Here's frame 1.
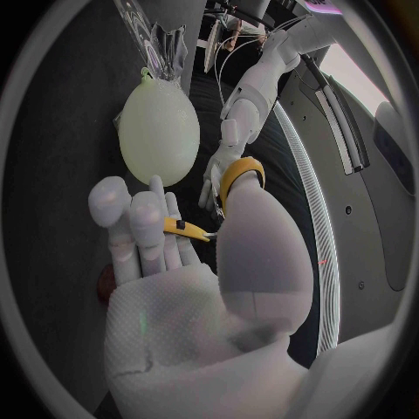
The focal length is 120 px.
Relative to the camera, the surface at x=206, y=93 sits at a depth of 152 cm.
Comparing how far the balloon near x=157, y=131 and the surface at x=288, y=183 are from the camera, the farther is the surface at x=288, y=183.
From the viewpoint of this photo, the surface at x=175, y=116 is 15 cm away.
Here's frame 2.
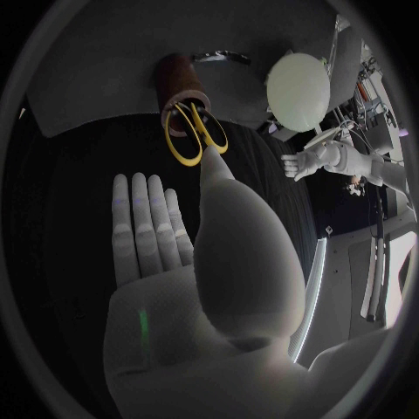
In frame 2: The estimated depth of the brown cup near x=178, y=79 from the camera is 14 cm.
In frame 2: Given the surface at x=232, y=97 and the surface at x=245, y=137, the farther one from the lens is the surface at x=245, y=137.
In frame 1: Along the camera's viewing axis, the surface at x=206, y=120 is 121 cm out.
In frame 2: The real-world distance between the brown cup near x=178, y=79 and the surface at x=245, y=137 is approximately 105 cm.
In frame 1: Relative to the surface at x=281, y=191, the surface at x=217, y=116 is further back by 20 cm.
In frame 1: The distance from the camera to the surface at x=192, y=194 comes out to 82 cm.
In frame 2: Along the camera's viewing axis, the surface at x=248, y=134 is 108 cm out.
